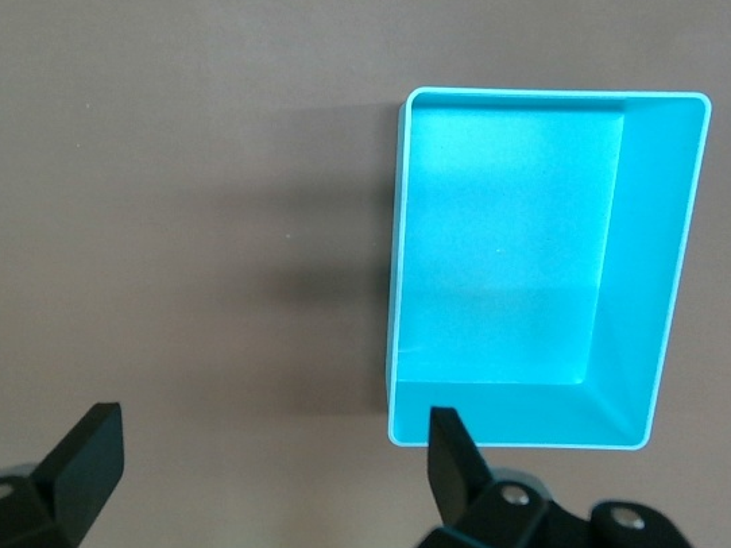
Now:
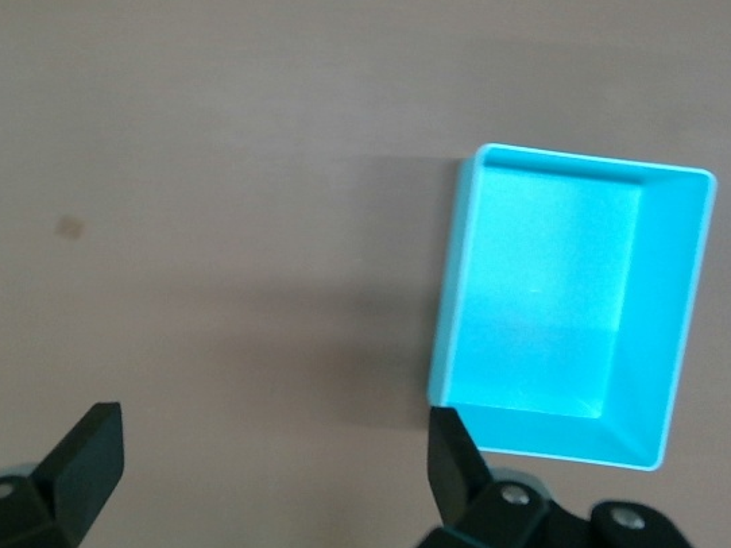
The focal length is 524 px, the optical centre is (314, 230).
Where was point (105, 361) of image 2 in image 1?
[24, 374]
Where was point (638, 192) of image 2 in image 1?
[619, 121]
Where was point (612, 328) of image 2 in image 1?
[595, 284]
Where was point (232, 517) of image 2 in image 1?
[189, 518]
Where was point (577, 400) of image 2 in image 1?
[556, 366]
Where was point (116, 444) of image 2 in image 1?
on the gripper
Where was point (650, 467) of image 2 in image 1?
[637, 446]
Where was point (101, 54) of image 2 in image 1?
out of view
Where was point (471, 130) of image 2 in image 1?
[408, 65]
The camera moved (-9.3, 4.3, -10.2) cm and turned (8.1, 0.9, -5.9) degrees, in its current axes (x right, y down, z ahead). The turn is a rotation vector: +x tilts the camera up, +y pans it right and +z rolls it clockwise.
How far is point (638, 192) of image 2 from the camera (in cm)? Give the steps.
Same point in image 1: (619, 121)
Lens distortion: small
Corrected for the turn = (619, 121) rotated by (-8.1, -0.9, 5.9) degrees = (609, 228)
Shift in y = 228 - 192 = 36 px
Pixels from centre = 228 - 230 = -2 px
Depth = (focal length * move down - pixels from centre * move ahead) / shift = (524 * 4.3 - (-2) * (-10.2)) / 36 = (2253.2 - 20.4) / 36 = 2232.8 / 36 = 62.0 cm
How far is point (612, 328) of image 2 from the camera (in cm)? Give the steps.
Same point in image 1: (595, 284)
Lens distortion: small
Corrected for the turn = (595, 284) rotated by (-8.1, -0.9, 5.9) degrees = (581, 389)
Shift in y = 389 - 328 = 61 px
Pixels from centre = 389 - 230 = 159 px
Depth = (focal length * move down - pixels from centre * move ahead) / shift = (524 * 4.3 - 159 * (-10.2)) / 61 = (2253.2 - (-1621.8)) / 61 = 3875 / 61 = 63.5 cm
